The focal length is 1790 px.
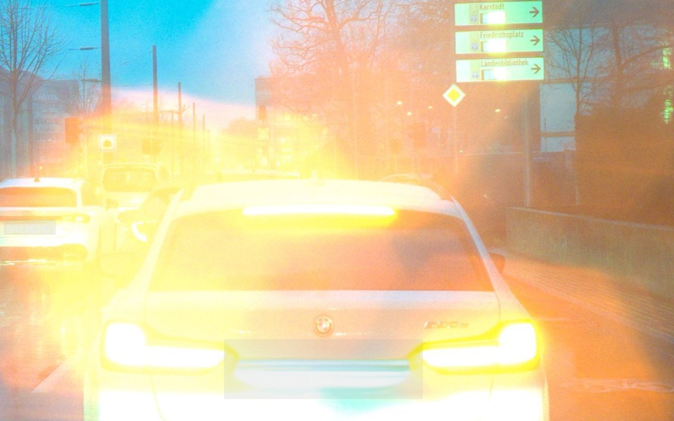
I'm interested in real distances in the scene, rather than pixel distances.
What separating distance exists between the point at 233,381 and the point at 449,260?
88 centimetres

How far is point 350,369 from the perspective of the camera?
250 inches

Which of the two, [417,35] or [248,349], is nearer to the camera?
[248,349]

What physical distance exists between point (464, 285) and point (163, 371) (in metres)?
1.11

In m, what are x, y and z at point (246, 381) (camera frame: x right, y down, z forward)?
(-0.32, 0.61, 6.36)

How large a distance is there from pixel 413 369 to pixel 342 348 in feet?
0.90

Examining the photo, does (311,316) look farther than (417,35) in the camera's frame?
No

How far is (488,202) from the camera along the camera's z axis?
6.40 meters

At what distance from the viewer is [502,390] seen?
6.40m

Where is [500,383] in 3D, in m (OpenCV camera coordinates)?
(0.58, 0.61, 6.37)

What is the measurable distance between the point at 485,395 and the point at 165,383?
114 cm

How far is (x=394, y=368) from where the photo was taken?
638cm

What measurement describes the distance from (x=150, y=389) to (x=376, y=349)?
817mm

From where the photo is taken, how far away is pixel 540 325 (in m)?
6.54

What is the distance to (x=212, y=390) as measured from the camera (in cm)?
629

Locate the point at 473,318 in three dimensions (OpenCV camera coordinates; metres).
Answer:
(0.48, 0.38, 6.38)

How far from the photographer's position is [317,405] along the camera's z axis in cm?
635

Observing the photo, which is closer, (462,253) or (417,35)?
(462,253)

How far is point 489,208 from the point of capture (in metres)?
6.40

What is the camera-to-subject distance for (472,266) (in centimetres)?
634

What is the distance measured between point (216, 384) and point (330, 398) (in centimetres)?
41
